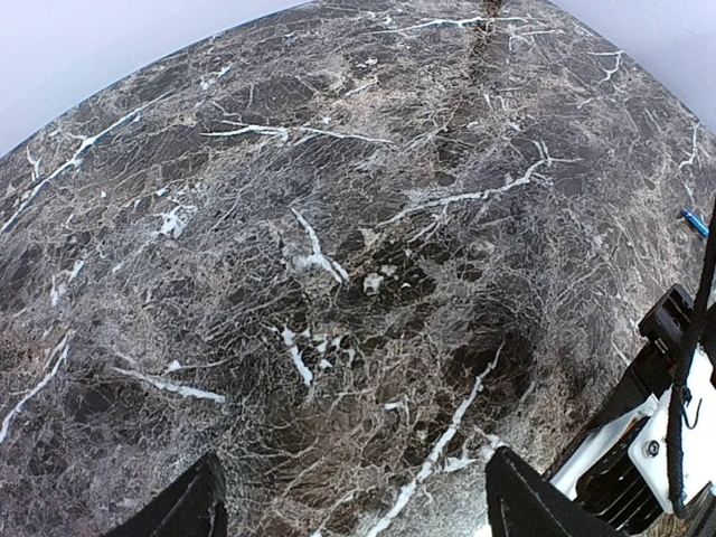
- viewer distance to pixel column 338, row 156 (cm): 30.6
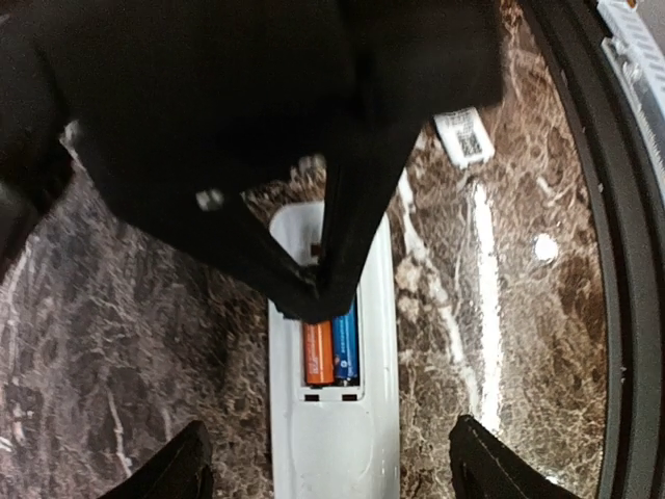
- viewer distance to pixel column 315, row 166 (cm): 16.4
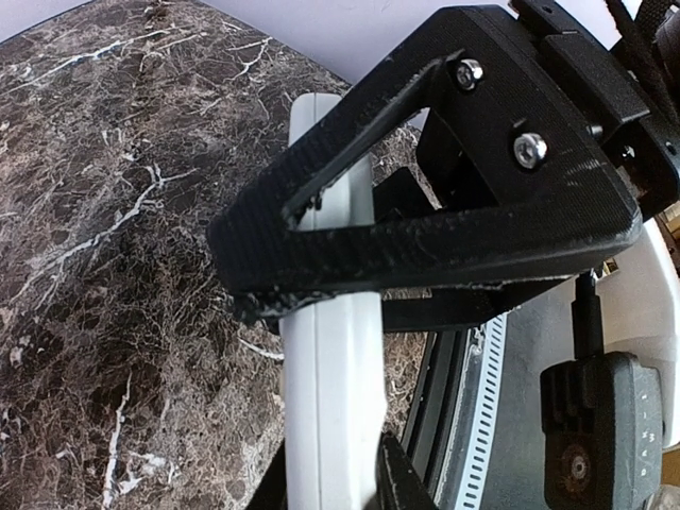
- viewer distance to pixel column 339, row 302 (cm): 6.7
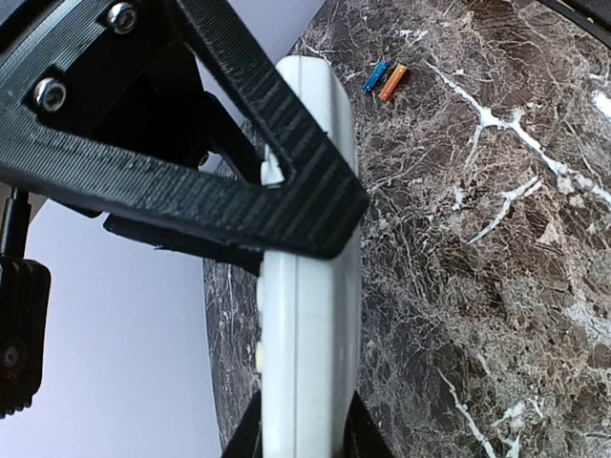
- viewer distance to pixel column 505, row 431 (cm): 15.7
